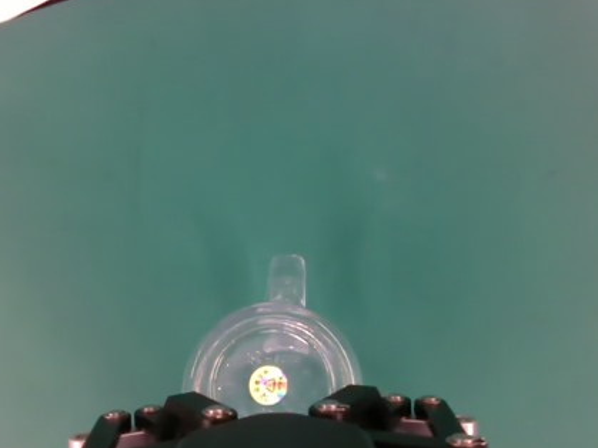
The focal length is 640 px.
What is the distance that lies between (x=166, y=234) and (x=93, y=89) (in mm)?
97

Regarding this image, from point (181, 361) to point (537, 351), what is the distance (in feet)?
0.713

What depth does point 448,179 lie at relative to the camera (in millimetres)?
388

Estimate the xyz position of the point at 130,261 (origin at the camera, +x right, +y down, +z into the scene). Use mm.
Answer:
(-103, 23, 392)

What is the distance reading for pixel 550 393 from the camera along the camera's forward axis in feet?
1.307

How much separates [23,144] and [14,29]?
6.8cm

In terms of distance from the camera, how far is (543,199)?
389mm

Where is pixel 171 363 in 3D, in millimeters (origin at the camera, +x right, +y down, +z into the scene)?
(-79, 86, 397)

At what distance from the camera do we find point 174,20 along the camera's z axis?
1.251 feet

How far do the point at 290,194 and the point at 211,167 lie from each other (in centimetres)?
5.0

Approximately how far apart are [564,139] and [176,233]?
238 mm

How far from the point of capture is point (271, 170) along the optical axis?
15.27 inches

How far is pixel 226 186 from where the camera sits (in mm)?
388

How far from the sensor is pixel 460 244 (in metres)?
0.391

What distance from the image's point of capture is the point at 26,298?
393mm

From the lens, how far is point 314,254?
1.285 feet

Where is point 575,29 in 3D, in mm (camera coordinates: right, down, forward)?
(161, -113, 383)

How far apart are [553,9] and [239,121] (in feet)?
0.637
